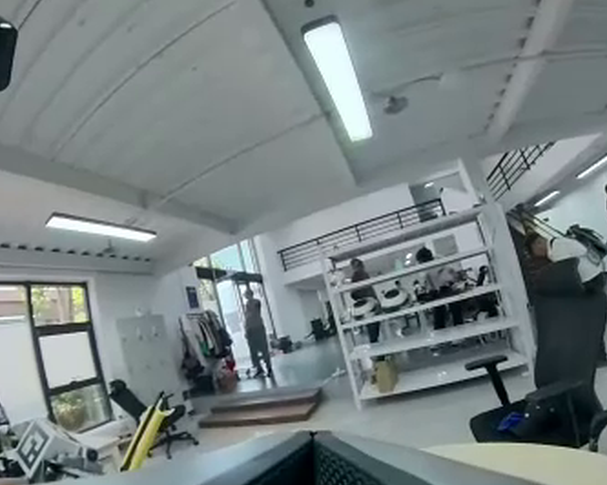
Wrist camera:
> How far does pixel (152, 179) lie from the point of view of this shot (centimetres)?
265.4 centimetres
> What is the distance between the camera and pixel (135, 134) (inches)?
79.6 inches
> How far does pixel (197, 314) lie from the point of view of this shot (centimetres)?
484.7 centimetres
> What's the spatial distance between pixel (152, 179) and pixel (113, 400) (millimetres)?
2577 millimetres
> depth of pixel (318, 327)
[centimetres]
556.3 centimetres
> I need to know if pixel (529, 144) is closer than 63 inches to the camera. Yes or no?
no
